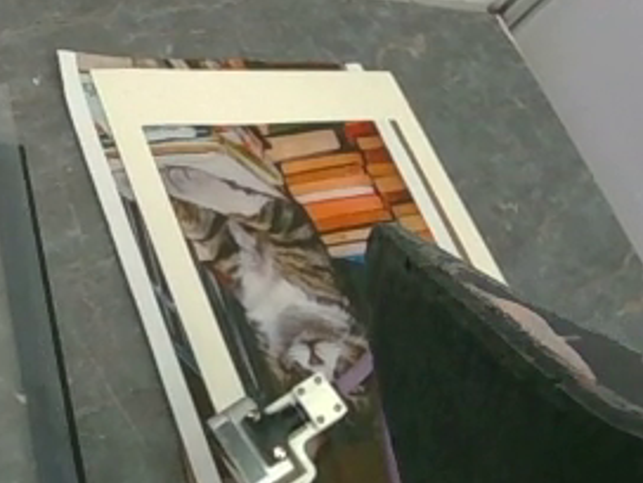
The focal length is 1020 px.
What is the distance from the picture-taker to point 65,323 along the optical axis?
60.0 centimetres

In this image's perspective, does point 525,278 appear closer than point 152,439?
No

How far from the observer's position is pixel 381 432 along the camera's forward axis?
0.701 m

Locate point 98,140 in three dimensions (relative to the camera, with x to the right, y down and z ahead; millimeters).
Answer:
(-153, -68, 685)

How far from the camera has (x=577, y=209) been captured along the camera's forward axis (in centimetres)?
96.5

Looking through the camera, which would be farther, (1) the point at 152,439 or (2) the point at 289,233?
(2) the point at 289,233

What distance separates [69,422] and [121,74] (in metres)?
0.274

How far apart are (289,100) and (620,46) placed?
37.0cm

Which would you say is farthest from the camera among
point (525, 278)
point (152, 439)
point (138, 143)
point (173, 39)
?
point (525, 278)

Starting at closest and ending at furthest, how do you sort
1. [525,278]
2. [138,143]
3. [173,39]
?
[138,143]
[173,39]
[525,278]

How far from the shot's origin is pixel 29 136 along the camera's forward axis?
0.653m

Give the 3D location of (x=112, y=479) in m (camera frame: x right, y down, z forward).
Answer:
(-0.117, 0.131, 0.570)

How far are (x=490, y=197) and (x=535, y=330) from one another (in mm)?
798

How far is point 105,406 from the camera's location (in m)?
0.589

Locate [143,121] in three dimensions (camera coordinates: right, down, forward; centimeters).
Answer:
(-12.7, -8.4, 71.8)

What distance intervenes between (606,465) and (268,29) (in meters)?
0.791

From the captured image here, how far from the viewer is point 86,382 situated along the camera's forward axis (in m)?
0.590

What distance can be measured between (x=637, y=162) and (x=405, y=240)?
0.917 m

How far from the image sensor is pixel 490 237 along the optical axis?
87.2cm

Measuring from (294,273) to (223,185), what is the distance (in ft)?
0.255

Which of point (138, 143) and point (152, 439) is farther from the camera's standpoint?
point (138, 143)

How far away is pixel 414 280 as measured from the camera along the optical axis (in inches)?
5.21

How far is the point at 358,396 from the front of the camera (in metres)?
0.705
